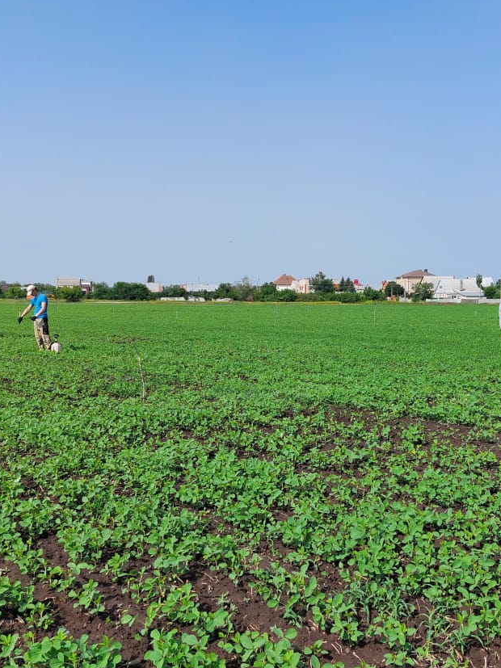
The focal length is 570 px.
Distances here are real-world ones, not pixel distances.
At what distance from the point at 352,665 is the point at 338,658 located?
10cm

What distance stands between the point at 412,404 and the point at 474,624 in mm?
6828

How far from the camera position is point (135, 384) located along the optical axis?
12.2 meters

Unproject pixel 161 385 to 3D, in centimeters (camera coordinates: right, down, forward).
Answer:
(-190, 112, 1233)

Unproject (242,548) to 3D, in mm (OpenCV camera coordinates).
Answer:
(-65, 1745, 4590)

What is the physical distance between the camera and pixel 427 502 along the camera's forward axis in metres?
5.48

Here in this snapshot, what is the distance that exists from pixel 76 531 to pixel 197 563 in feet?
3.79

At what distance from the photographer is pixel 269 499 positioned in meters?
5.39

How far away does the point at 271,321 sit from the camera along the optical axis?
136 feet

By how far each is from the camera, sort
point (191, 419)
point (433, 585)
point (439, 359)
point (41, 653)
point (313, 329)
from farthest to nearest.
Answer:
point (313, 329) > point (439, 359) > point (191, 419) > point (433, 585) > point (41, 653)

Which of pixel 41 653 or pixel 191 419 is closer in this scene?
pixel 41 653

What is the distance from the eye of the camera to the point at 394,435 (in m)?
8.17

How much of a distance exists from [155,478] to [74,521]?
102 centimetres

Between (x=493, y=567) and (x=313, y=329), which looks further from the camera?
(x=313, y=329)

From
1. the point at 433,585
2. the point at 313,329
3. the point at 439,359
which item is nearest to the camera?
the point at 433,585

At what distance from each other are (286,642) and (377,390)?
8106mm

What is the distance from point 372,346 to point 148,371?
10.1 meters

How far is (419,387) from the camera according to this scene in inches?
450

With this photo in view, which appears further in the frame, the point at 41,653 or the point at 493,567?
the point at 493,567

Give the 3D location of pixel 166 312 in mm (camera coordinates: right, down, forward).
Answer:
(-7753, -1872, 53402)

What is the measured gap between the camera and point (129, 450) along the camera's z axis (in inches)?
285

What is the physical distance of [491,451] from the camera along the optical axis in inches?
285

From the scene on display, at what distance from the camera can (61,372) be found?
13884 millimetres
